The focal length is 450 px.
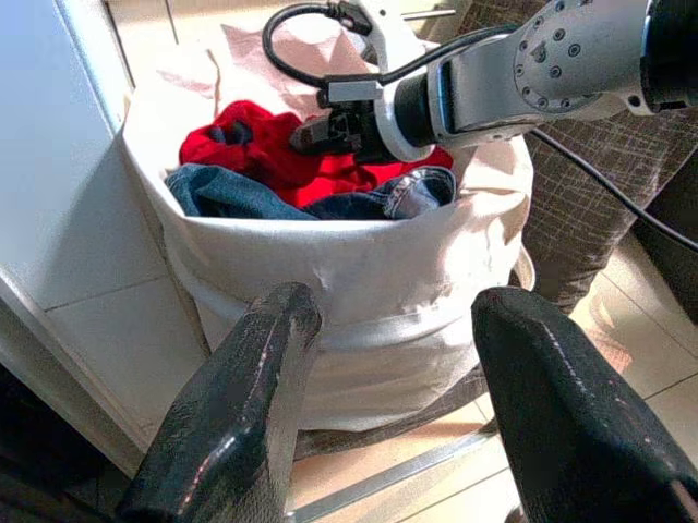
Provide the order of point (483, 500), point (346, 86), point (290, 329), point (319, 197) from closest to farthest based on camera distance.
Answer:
point (290, 329)
point (346, 86)
point (319, 197)
point (483, 500)

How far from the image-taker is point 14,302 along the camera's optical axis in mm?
388

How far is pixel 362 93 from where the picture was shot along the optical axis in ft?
0.789

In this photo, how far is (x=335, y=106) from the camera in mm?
299

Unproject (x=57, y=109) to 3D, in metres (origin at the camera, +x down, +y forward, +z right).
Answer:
(-0.110, 0.302, -0.207)

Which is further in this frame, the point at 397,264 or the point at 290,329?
the point at 397,264

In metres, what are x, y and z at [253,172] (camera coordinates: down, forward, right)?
(-0.079, 0.368, -0.084)

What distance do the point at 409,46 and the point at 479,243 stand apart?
0.471 ft

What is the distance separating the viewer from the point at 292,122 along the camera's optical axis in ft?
1.220

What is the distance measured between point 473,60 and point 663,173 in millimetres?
328

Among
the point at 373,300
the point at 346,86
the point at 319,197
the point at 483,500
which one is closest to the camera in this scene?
the point at 346,86

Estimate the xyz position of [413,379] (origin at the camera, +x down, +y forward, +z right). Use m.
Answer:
(0.103, 0.401, 0.055)

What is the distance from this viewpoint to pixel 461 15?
2.040ft

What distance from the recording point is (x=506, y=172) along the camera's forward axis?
1.175ft

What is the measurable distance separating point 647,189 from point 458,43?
0.328 metres

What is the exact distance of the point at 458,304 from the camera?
1.100ft

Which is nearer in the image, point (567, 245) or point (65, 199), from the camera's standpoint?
point (65, 199)

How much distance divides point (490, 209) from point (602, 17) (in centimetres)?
14.1

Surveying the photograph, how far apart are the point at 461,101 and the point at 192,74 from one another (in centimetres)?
30.1

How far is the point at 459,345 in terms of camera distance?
14.70 inches

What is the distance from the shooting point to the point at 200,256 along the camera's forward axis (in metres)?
0.293

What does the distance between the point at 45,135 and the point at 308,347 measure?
323 mm
